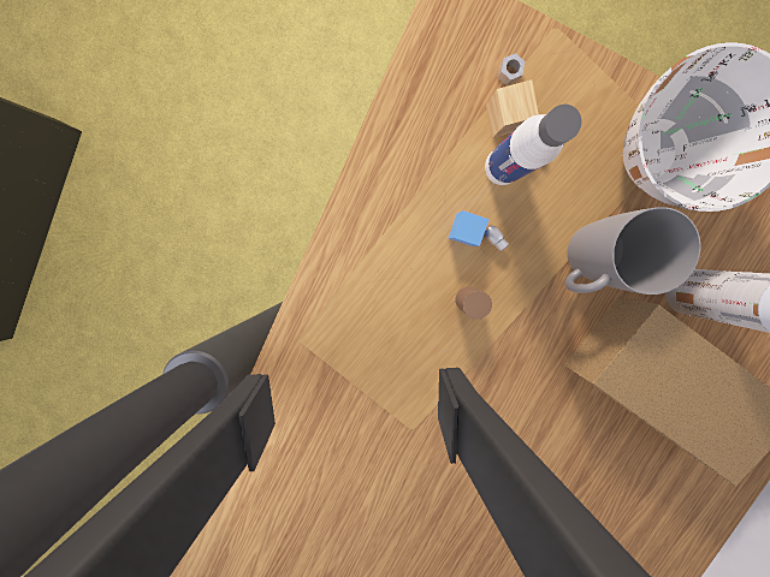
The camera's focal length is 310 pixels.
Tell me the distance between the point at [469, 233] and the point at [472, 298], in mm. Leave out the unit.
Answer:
78
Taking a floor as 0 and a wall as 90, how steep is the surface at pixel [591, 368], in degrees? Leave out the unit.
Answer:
90
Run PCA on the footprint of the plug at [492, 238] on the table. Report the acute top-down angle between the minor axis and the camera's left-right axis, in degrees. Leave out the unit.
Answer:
46
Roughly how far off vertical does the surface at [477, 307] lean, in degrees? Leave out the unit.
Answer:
90
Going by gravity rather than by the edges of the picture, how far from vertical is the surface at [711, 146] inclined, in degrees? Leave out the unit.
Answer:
35
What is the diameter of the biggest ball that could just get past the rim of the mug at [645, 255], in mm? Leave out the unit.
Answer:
85
